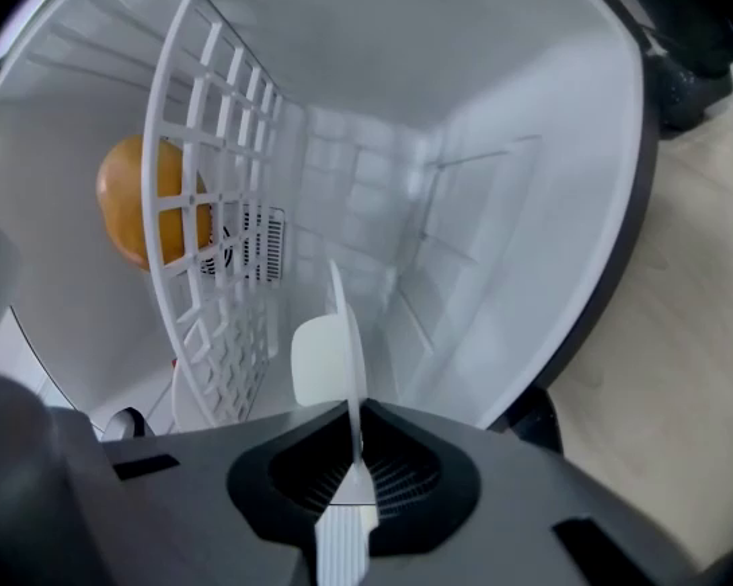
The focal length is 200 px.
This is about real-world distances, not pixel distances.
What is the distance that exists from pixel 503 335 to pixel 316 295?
235mm

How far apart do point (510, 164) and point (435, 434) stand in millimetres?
153

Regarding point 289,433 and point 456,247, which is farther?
point 456,247

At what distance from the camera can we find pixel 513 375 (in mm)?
74

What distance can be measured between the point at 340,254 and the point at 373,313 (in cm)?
9.3

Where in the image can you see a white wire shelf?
[223,206]

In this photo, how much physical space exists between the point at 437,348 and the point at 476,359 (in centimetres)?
3.6

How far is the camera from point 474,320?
106 mm

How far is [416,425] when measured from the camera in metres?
0.072

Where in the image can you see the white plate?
[326,364]

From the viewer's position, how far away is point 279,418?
2.94 inches

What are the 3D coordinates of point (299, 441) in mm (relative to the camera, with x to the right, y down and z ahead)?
(-24, 52, 59)

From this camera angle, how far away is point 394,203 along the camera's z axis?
0.226m

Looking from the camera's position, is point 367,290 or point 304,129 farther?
point 367,290

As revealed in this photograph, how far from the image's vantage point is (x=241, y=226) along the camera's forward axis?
15.5 centimetres

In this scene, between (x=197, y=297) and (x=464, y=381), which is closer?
(x=464, y=381)

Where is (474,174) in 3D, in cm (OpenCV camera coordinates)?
(7.9, -8.9, 13.0)

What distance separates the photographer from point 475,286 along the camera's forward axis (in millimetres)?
111

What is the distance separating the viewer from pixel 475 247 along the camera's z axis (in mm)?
118
